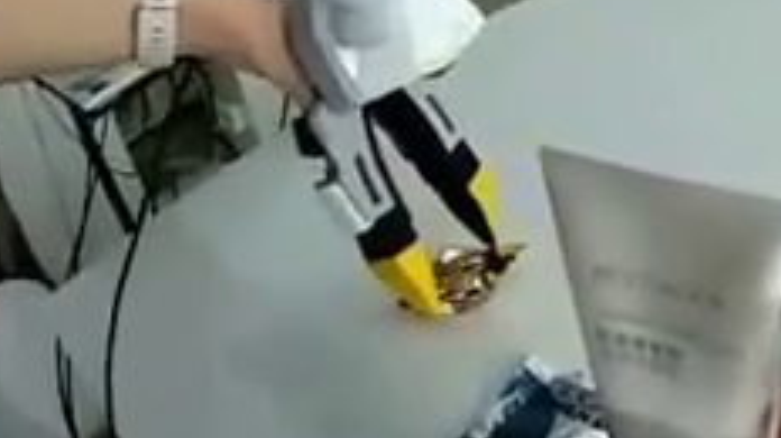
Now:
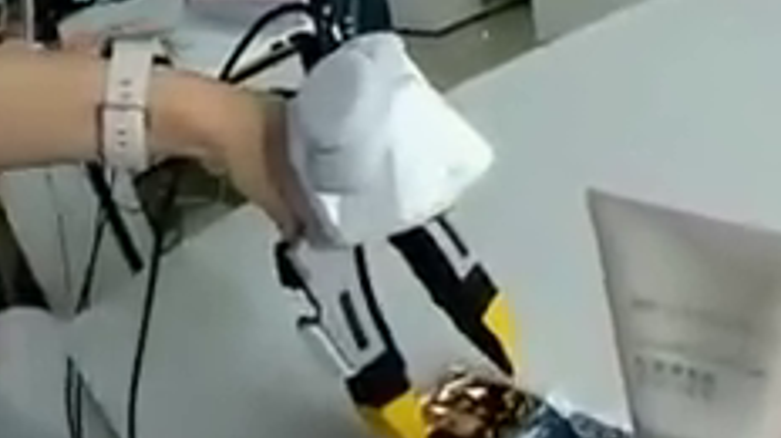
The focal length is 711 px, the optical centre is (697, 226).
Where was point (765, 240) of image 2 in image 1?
[736, 205]
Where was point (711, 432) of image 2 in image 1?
[679, 413]
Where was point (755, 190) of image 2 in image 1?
[747, 141]
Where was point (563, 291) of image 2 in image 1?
[546, 248]
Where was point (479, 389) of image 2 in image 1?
moved
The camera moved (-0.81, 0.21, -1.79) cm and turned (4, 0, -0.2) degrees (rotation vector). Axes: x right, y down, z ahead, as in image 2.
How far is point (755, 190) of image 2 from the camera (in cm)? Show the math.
Same point in image 1: (747, 141)
Lens distortion: small
Without the rotation = (747, 141) rotated by (-4, 0, 0.2) degrees = (747, 191)
Parallax in x = 747 - 755 = -8 px, too small to triangulate
Depth ≈ 54.4 cm
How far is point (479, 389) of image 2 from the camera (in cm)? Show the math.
Same point in image 1: it moved, so can't triangulate
Depth ≈ 37.2 cm
